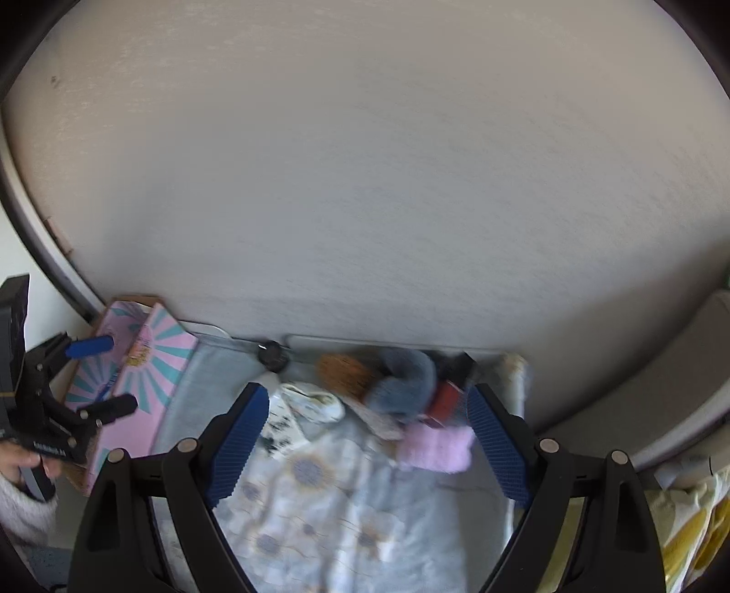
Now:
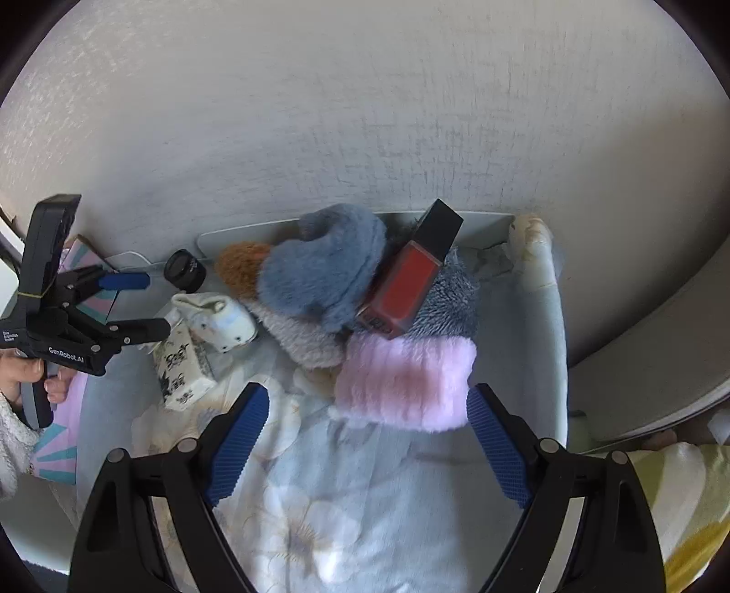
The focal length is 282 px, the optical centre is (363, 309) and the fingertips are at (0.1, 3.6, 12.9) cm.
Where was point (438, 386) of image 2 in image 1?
[453, 450]
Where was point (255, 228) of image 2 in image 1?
[340, 343]
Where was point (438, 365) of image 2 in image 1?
[454, 439]
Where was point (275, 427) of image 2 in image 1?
[355, 471]
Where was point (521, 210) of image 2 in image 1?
[510, 351]
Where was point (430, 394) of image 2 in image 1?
[449, 453]
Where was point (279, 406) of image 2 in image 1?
[358, 458]
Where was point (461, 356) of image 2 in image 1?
[466, 435]
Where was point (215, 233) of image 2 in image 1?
[305, 339]
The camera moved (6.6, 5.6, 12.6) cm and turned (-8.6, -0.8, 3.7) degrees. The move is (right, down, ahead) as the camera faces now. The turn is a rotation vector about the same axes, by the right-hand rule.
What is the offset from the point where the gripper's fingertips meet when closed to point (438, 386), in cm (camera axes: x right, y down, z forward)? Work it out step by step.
Match in image 1: (453, 450)
Lens distortion: too large to triangulate
Depth by eye: about 13.9 cm
Right of the camera: about 3.9 cm
Down from the camera: about 4.1 cm
From the fingertips = (right, down, depth) - fingertips = (3.9, 4.1, 13.9) - (0.1, 3.6, 12.9) = (3.8, 0.5, 1.0) cm
If I closed now, would that point be between the fingertips? maybe
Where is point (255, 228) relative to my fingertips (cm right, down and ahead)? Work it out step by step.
Match in image 1: (340, 343)
Lens distortion: too large to triangulate
Depth by eye: about 20.1 cm
Right of the camera: about -8.4 cm
Down from the camera: about -6.2 cm
From the fingertips = (right, down, depth) - fingertips = (-8.4, -6.2, 20.1) - (0.1, 3.6, 12.9) = (-8.5, -9.8, 7.2) cm
If I closed now, would that point be between the fingertips? no
